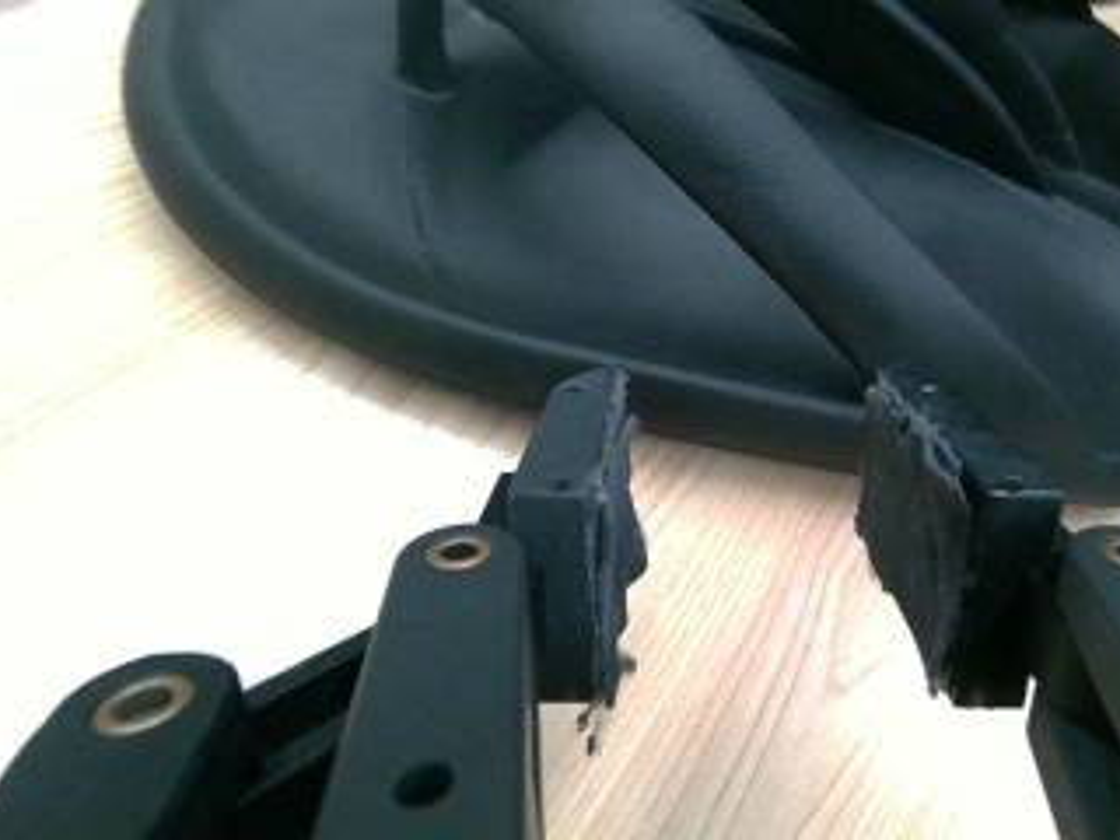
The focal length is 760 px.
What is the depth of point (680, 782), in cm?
14.5
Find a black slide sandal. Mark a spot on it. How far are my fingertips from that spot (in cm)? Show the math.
Where the fingertips would meet: at (737, 470), depth ~ 11.4 cm
Black slide sandal: at (453, 222), depth ~ 15.7 cm
Forward = object depth - fingertip depth = 15.7 - 11.4 = 4.3 cm
Right of the fingertips ~ -5.5 cm
Down from the fingertips ~ -4.9 cm
Straight-line distance = sqrt(forward**2 + right**2 + down**2) = sqrt(4.3**2 + (-5.5)**2 + (-4.9)**2) = 8.5 cm
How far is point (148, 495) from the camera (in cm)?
13.6
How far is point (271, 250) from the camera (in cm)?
14.5
